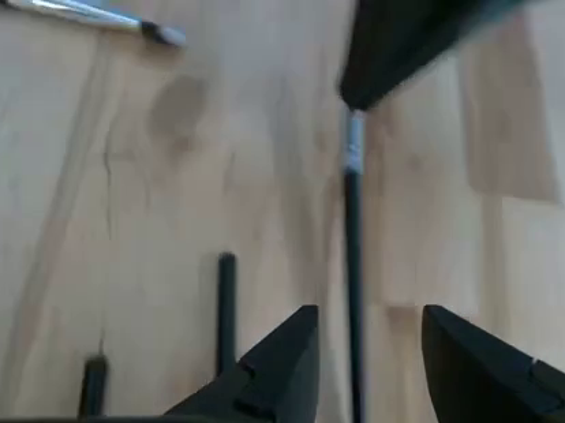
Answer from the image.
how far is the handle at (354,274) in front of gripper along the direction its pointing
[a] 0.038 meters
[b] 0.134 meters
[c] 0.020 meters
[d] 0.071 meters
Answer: [a]
